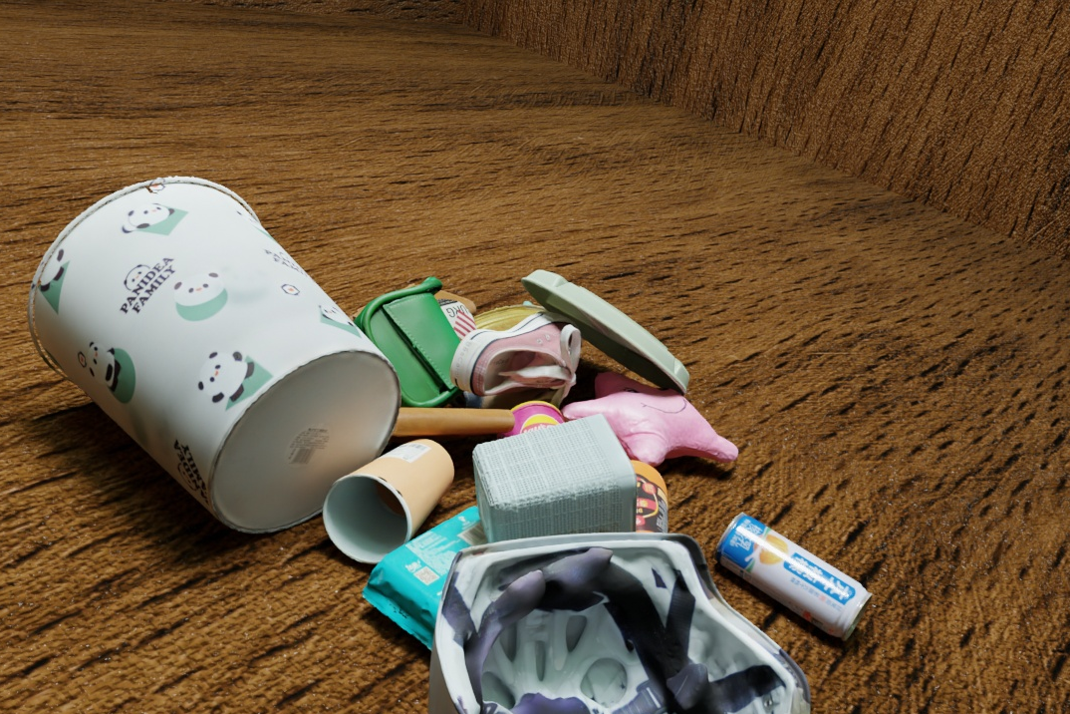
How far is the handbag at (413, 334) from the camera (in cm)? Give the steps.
Edge pixels: (393, 291), (436, 406)
True size ≈ 12.8 cm
Apparent size = √((436 − 393)² + (406 − 291)²) = 123 px
Focal length ≈ 910 px
Distance = focal length × true size / apparent size = 910 × 12.8 / 123 = 94.7 cm
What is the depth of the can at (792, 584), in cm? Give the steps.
Edge pixels: (722, 534), (858, 620)
True size ≈ 14.7 cm
Apparent size = √((858 − 722)² + (620 − 534)²) = 161 px
Distance = focal length × true size / apparent size = 910 × 14.7 / 161 = 83.1 cm
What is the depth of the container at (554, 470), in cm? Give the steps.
Edge pixels: (475, 477), (635, 477)
True size ≈ 12.7 cm
Apparent size = 635 − 475 = 160 px
Distance = focal length × true size / apparent size = 910 × 12.7 / 160 = 72.2 cm
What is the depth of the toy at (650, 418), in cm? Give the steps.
Edge pixels: (596, 375), (734, 460)
True size ≈ 17.7 cm
Apparent size = √((734 − 596)² + (460 − 375)²) = 162 px
Distance = focal length × true size / apparent size = 910 × 17.7 / 162 = 99.4 cm
